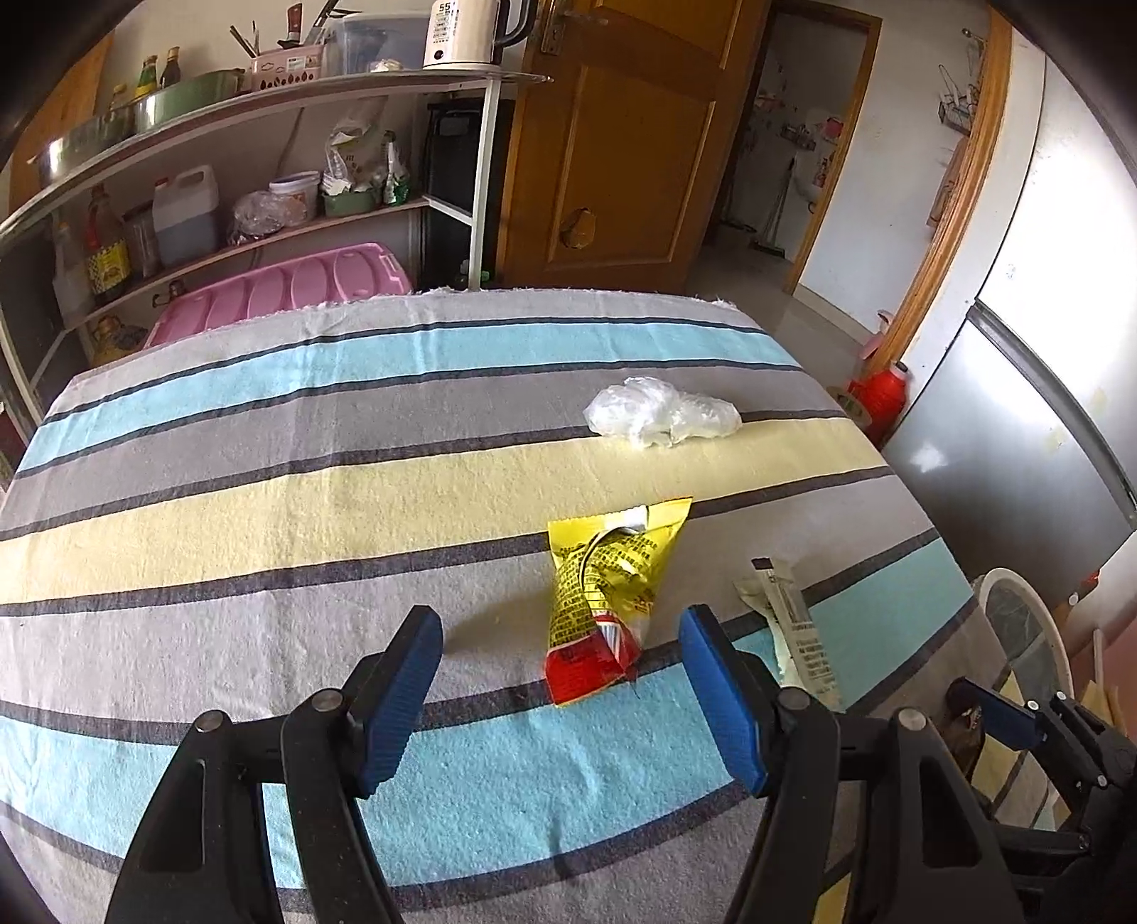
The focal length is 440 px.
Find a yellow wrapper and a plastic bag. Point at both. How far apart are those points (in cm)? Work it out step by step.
Yellow wrapper: at (610, 559), depth ≈ 12.3 cm
Plastic bag: at (649, 412), depth ≈ 17.6 cm
Offset across the image ≈ 5.7 cm
Depth offset = 17.6 - 12.3 = 5.3 cm
Straight-line distance = √(offset across the image² + depth offset²) = √(5.7² + 5.3²) = 7.8 cm
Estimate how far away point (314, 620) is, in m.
0.118
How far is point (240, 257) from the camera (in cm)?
67.6
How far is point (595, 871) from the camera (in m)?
0.085
